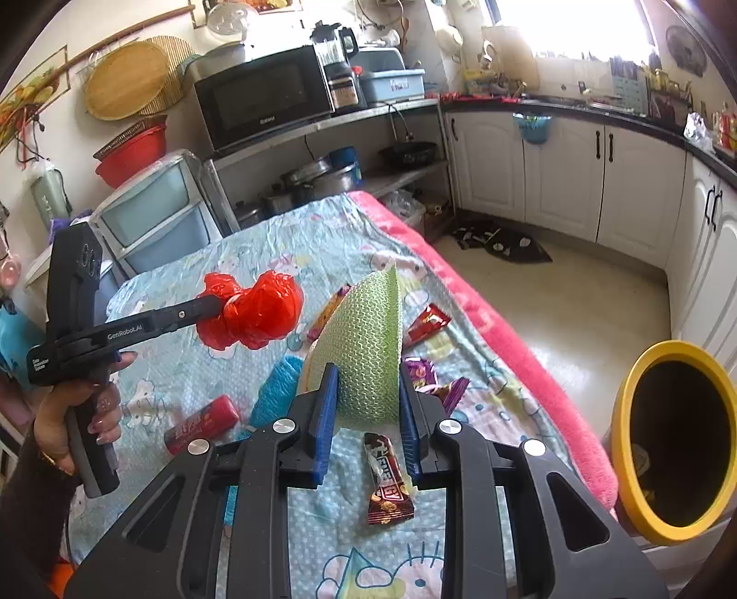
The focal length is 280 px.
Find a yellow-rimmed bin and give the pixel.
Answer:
(622, 443)

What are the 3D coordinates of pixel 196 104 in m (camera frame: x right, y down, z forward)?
(-0.528, -0.617, 0.600)

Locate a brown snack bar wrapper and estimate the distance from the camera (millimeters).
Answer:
[384,484], 174 millimeters

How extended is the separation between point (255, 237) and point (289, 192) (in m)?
0.564

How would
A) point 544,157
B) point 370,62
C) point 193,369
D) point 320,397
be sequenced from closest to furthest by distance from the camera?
point 320,397, point 193,369, point 544,157, point 370,62

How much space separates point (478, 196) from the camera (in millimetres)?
1420

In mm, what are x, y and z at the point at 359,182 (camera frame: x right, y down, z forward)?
(-30, -559, 1237)

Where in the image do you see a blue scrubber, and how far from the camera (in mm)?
[276,391], 201 mm

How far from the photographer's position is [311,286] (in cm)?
40.7

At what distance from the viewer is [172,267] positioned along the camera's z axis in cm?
66.1

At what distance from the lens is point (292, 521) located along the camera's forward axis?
6.55 inches

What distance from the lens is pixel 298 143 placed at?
1195mm

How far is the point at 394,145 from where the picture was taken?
1.404 m

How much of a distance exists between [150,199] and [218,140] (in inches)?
10.72

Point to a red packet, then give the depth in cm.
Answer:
[202,424], 22.6 cm

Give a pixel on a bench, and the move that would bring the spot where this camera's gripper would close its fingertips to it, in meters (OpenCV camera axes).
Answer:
[295, 248], offset (-0.136, -0.141, 0.396)

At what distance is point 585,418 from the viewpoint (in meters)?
0.602

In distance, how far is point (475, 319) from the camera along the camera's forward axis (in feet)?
0.948

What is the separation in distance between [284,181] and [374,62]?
0.881 meters

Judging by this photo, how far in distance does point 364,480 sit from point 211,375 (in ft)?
0.768

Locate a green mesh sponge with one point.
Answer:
[364, 341]

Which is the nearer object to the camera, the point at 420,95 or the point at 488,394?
the point at 488,394

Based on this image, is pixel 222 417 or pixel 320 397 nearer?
pixel 320 397
